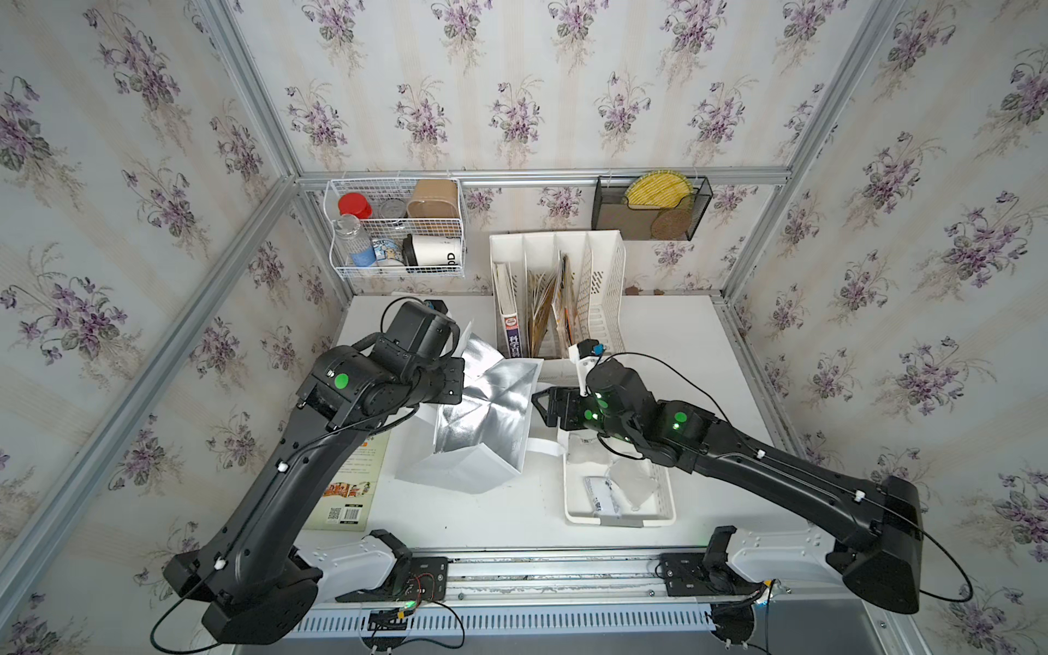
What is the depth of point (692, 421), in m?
0.518
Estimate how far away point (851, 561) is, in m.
0.437
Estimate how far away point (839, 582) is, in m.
0.479
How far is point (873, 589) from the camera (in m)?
0.432
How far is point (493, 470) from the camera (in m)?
0.651
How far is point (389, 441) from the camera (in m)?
0.927
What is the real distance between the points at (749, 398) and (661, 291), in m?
0.412
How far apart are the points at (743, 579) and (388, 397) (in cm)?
62.1
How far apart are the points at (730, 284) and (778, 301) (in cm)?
18.0
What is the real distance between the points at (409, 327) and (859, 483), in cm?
51.8
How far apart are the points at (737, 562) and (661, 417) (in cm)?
29.3
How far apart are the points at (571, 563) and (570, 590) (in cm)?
4.6
